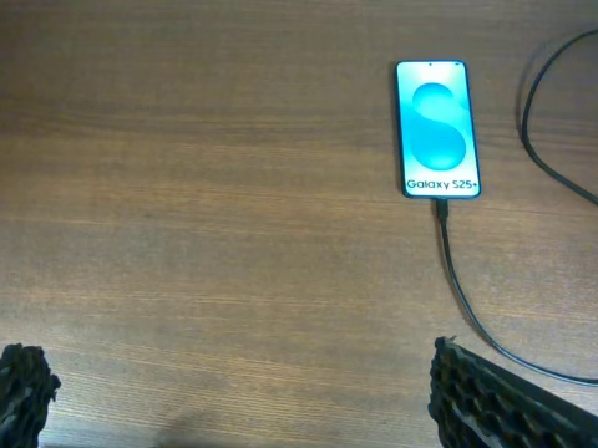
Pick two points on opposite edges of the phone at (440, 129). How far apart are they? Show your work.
Actual size ≈ 7.5 cm
Edges: (398, 132), (472, 127)
Size in the image = √((472 - 398)² + (132 - 127)²) = 74 px
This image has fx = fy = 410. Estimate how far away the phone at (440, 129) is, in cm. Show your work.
Distance = focal length × actual size / size in the image = 410 × 7.5 / 74 = 41.6 cm
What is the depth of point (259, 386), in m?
0.37
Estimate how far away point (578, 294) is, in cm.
37.6
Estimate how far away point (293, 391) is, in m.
0.37
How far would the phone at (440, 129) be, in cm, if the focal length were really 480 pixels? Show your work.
Distance = focal length × actual size / size in the image = 480 × 7.5 / 74 = 48.6 cm
